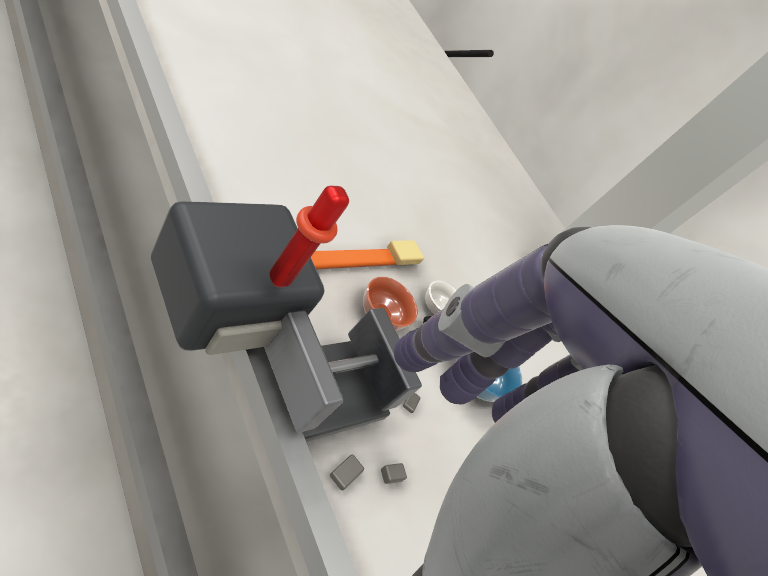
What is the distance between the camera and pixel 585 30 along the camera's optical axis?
2150mm

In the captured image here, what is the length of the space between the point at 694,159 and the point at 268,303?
719 mm

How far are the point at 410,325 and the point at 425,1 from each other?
2376 millimetres

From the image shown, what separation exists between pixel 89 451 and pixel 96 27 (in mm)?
1712

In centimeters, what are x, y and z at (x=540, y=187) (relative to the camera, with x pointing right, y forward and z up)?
(64.3, 234.1, 41.3)

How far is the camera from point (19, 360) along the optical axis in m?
1.382

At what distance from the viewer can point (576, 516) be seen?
75mm

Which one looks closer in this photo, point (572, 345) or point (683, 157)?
point (572, 345)

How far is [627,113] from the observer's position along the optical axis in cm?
205.2

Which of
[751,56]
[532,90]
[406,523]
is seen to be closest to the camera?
[406,523]

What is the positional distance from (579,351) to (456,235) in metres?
0.987

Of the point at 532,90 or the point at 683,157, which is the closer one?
the point at 683,157

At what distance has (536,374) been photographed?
3.161 feet

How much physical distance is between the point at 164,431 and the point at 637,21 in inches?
79.87

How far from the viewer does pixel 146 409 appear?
1.190 m

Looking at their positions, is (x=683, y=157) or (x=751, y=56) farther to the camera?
(x=751, y=56)

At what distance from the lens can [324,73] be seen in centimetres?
117.1

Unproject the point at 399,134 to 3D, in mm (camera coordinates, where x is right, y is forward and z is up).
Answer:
(32, 1189, 320)

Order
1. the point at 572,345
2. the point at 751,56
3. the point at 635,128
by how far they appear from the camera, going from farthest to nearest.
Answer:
the point at 635,128, the point at 751,56, the point at 572,345

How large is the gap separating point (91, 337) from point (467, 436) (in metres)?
1.140

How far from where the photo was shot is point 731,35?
1.789 m

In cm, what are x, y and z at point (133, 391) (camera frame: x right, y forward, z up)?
(-52.6, 119.7, -21.7)

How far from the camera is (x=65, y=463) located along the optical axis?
1.307m
